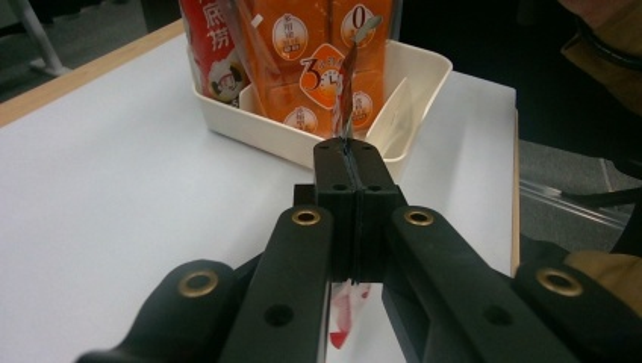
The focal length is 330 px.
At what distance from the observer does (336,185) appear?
0.301ft

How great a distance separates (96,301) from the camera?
0.23 meters

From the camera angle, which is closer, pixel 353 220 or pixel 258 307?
pixel 258 307

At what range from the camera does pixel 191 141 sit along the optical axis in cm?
35.0

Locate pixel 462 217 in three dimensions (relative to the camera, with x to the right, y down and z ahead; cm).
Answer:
(13.4, 3.3, 30.9)

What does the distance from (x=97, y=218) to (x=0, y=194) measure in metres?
0.09

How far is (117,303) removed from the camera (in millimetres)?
227

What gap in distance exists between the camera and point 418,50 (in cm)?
33.8

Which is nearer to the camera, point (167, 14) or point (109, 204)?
point (109, 204)

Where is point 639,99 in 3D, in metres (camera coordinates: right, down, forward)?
(0.357, -0.093, 0.366)

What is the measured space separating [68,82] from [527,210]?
1403 mm

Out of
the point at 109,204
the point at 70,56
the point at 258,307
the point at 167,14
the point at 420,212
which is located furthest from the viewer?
the point at 70,56

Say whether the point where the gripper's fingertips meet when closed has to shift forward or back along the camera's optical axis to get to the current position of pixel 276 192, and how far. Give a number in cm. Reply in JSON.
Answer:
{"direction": "forward", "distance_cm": 20.2}

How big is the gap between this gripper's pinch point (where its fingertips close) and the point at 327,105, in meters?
0.23

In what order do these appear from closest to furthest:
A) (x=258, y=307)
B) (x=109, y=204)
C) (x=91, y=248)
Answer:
(x=258, y=307) → (x=91, y=248) → (x=109, y=204)

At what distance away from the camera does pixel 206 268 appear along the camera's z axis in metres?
0.06

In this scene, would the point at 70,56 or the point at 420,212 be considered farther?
the point at 70,56

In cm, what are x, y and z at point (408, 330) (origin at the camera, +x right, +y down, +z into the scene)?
(1.9, 3.3, 7.2)

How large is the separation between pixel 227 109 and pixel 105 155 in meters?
0.13

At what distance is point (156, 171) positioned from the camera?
0.32 meters

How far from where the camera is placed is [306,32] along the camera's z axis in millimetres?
285

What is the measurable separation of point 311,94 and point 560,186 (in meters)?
1.44

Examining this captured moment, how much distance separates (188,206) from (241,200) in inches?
1.81

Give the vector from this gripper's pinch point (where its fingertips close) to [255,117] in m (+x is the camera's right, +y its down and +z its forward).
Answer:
(-0.065, -0.055, 0.193)

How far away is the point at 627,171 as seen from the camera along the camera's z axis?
40.3 cm

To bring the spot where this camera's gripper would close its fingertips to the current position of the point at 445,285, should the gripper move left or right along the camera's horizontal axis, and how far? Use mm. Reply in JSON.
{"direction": "right", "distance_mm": 17}

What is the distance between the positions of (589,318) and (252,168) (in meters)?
0.30
